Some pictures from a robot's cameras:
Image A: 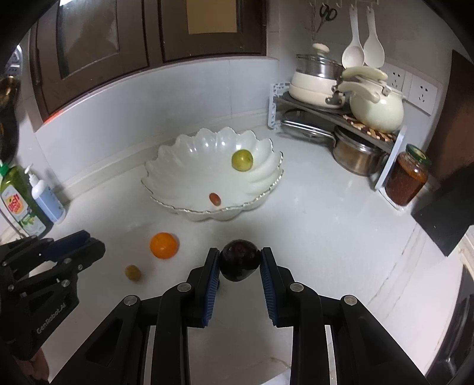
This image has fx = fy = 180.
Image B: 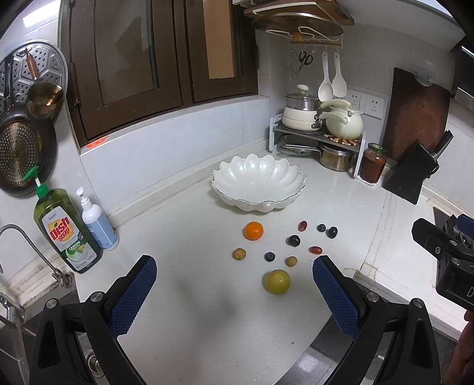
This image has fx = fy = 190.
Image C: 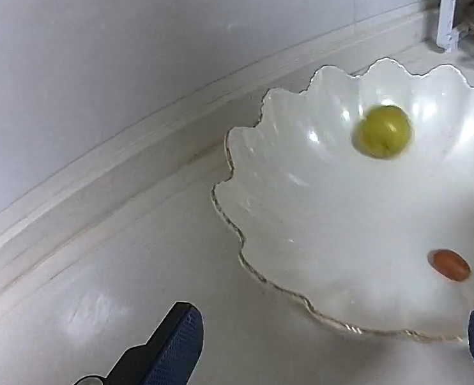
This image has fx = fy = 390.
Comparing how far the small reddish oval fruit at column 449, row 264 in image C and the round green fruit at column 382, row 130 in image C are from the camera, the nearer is the small reddish oval fruit.
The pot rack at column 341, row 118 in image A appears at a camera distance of 15 in.
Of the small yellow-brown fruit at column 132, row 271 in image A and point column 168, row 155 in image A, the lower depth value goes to the small yellow-brown fruit at column 132, row 271 in image A.
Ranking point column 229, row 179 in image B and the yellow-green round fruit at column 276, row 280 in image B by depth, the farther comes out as point column 229, row 179 in image B.
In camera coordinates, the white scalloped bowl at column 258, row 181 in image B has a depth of 25 in.
